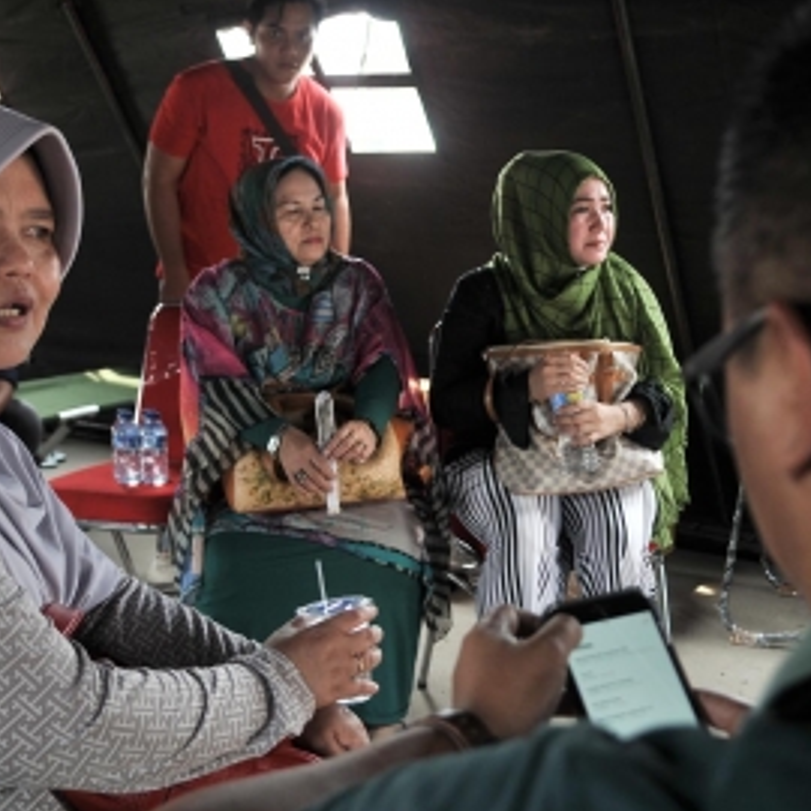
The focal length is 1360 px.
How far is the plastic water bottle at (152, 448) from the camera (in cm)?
375.9
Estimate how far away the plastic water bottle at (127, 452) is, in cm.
370.9
